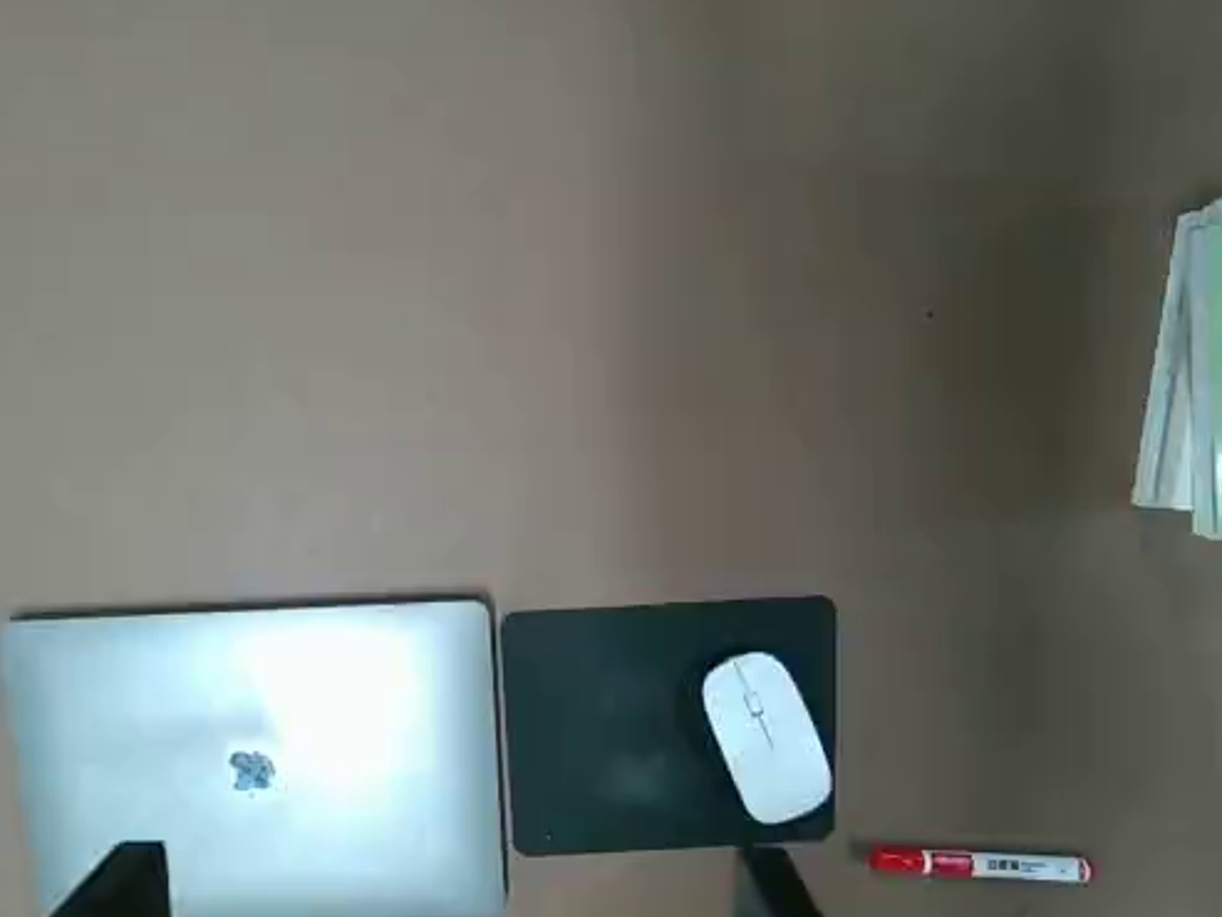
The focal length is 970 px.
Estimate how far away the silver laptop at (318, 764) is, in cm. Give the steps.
Actual size ≈ 30.3 cm
Edge pixels: (20, 777), (496, 757)
Size in pixels = sqrt((496 - 20)^2 + (777 - 757)^2) = 476 px
Depth = focal length * actual size / size in pixels = 970 * 30.3 / 476 = 61.7 cm
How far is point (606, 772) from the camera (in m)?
0.613
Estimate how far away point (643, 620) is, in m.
0.597
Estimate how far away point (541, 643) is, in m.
0.599
